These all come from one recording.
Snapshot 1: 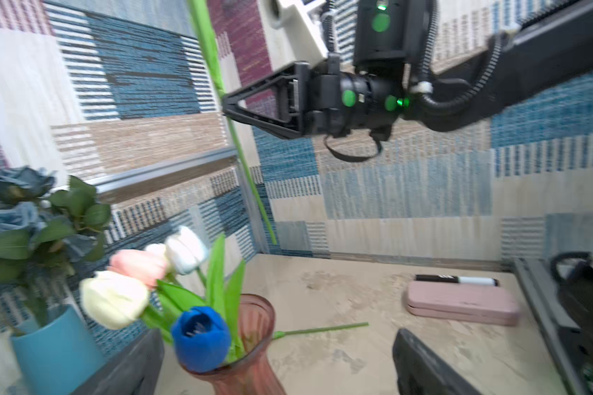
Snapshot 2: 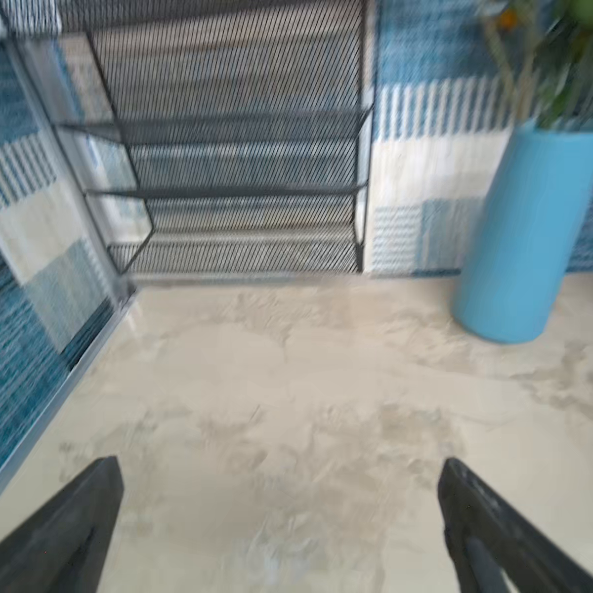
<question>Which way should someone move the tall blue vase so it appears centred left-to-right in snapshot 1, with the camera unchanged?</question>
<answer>Right.</answer>
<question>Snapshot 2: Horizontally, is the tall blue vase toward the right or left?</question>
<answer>Right.</answer>
